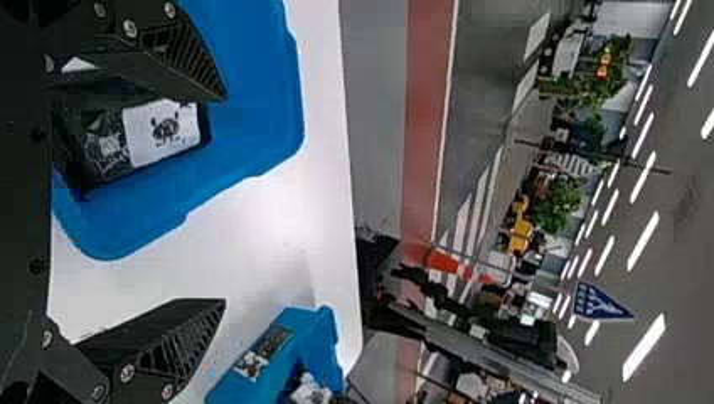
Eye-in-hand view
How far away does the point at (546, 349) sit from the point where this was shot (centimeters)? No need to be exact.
174 cm.

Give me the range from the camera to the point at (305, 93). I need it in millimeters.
510 mm.

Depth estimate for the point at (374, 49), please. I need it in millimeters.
2088 mm.

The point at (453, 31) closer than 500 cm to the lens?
Yes.

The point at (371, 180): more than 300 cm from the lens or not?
No.

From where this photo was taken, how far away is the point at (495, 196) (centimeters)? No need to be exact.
727 cm.

